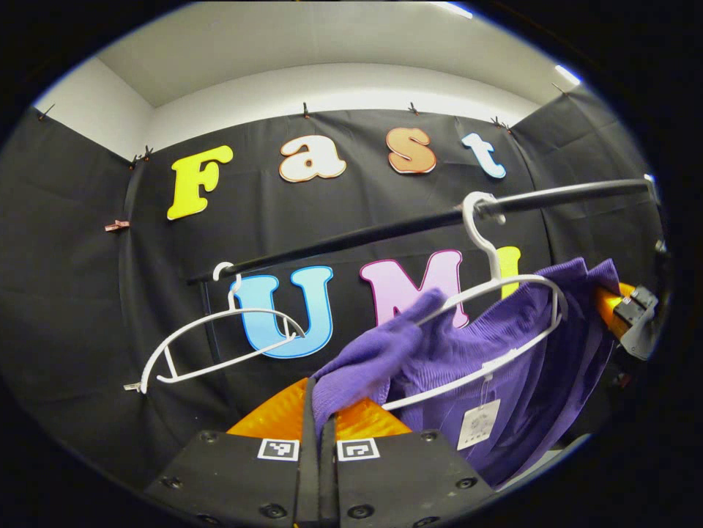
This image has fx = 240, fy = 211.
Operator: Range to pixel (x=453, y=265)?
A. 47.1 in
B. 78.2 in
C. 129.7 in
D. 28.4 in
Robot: D. 28.4 in
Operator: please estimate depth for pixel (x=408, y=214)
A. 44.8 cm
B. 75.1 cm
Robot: B. 75.1 cm
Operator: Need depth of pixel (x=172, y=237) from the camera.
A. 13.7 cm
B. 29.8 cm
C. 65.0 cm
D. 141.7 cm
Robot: C. 65.0 cm
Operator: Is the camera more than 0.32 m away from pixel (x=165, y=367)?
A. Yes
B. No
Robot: A. Yes
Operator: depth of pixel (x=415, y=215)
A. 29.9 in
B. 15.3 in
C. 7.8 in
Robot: A. 29.9 in
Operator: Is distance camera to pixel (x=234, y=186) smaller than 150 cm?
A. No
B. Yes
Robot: B. Yes
